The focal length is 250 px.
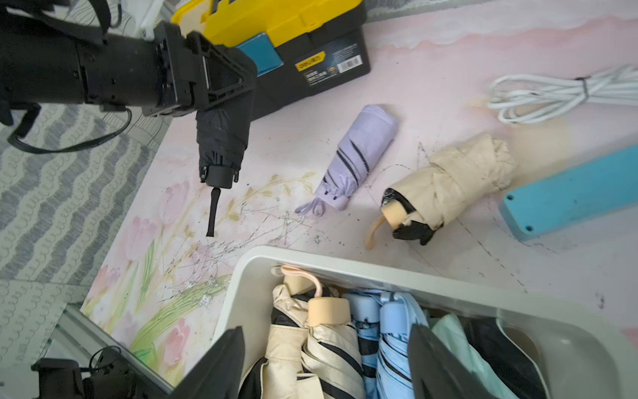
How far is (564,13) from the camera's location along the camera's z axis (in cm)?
36.2

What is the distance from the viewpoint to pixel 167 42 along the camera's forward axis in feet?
0.72

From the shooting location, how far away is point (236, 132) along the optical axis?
29.3cm

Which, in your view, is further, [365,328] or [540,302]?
[365,328]

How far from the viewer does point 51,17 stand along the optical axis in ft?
0.59

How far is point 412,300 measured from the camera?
21.0cm

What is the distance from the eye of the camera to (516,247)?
0.29 metres

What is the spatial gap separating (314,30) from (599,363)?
43.7cm

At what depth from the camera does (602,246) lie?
0.26 meters

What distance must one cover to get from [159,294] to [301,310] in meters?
0.38

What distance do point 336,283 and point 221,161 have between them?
18.5 centimetres

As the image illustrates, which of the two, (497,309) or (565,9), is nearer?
(497,309)

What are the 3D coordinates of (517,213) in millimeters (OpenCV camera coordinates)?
(220, 15, 274)

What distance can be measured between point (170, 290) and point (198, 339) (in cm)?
11.9

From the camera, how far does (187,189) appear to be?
22.60 inches

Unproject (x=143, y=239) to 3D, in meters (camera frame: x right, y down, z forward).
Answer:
(-0.396, 0.085, 0.577)

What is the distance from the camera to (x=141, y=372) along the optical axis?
0.44 m

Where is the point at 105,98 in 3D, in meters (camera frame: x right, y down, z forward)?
(-0.180, -0.079, 0.214)

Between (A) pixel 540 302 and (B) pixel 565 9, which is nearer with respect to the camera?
(A) pixel 540 302

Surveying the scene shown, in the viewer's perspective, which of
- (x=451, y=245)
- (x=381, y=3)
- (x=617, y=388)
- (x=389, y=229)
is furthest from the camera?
(x=381, y=3)

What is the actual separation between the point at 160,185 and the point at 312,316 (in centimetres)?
55.5

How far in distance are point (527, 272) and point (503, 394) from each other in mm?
134

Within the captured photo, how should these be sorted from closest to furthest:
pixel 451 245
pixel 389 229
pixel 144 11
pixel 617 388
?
pixel 617 388 < pixel 144 11 < pixel 451 245 < pixel 389 229
